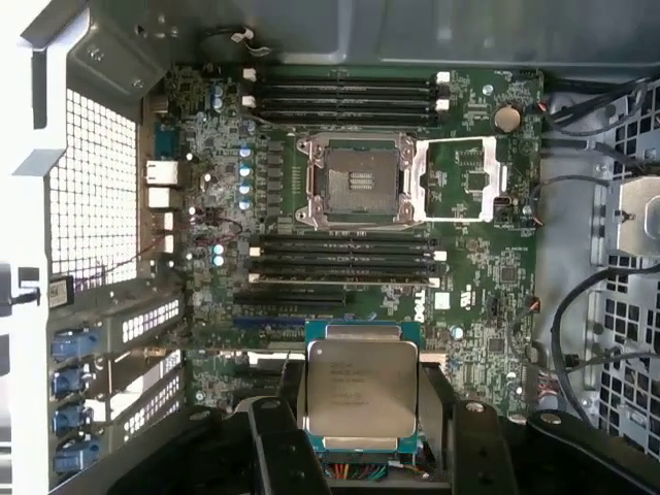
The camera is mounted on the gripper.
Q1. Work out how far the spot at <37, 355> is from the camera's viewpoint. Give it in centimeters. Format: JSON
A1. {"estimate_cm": 18.4}

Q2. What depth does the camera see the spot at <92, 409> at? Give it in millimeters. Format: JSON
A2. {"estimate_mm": 227}

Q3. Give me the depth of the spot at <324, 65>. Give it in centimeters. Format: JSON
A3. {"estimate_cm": 32.3}

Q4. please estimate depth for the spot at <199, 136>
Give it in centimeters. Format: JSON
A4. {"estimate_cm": 32.6}

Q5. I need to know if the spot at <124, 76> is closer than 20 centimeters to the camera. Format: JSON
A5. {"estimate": false}

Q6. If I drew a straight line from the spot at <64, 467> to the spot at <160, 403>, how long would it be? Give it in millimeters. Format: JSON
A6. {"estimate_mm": 82}

